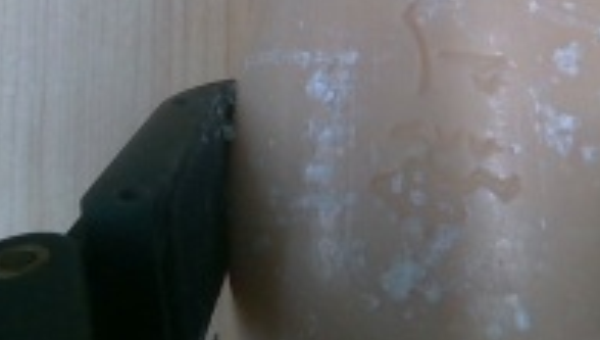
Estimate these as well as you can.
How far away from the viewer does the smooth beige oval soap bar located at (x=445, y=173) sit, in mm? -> 69 mm
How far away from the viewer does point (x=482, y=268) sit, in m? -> 0.069 m
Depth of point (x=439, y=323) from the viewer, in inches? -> 2.8 in
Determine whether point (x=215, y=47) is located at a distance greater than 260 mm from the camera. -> no
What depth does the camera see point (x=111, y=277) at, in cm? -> 7.2 cm
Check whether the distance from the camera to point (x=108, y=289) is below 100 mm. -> yes
